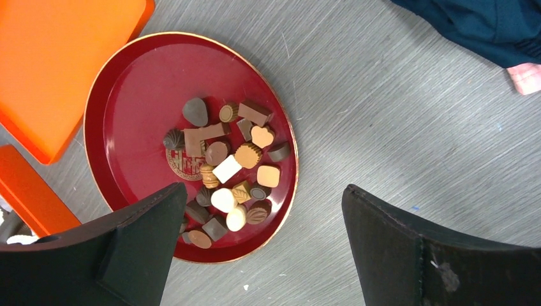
<question>If this photo were printed as a transparency, would the red plate at (171, 67) appear on the left or right when viewed face-down?</question>
<answer>right</answer>
<question>To get the red plate at (171, 67) more centred, should the arm rotate the camera a bit right?</question>
<answer>no</answer>
<question>Is the orange box at (62, 35)'s pixel x-coordinate greater than half the image width?</question>
<answer>no</answer>
<question>Relative to the orange box at (62, 35), is steering to the right a move away from or toward it?</question>
<answer>away from</answer>
